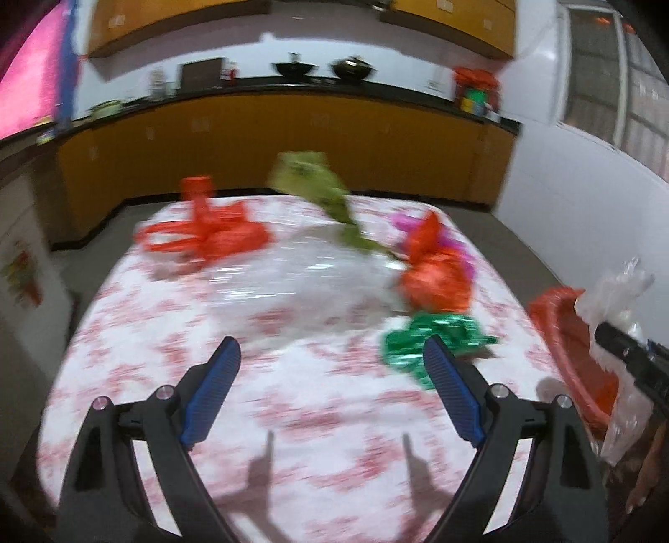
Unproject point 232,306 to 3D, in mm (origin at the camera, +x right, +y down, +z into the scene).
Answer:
(-87, 29, 208)

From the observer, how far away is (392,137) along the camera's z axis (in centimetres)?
146.3

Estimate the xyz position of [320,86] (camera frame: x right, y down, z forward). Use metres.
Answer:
(-0.076, -1.104, 1.224)

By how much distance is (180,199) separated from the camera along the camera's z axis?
1560mm

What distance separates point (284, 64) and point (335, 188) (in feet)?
5.394

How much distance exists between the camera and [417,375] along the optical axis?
0.196 metres

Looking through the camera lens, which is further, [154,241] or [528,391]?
[154,241]

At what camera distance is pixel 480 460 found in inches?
1.65

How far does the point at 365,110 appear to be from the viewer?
1340 millimetres

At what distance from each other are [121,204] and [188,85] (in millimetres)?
1077

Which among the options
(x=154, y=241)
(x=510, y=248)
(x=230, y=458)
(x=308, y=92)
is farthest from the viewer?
(x=510, y=248)

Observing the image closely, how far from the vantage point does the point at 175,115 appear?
1.170m

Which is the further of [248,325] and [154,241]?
[154,241]

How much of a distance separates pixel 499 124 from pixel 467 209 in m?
0.779

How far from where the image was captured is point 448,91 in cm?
167.1

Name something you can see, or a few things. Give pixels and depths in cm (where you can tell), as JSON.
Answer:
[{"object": "olive bag", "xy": [322, 184], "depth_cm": 24.0}, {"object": "large clear bag", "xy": [293, 280]}, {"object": "red bag", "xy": [209, 234], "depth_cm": 25.9}, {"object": "orange bag", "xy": [435, 276], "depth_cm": 23.1}, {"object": "white tiled wall", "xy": [586, 188]}, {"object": "floral tablecloth", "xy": [293, 409], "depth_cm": 16.8}]

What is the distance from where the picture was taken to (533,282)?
1.184m

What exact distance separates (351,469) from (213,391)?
0.393ft
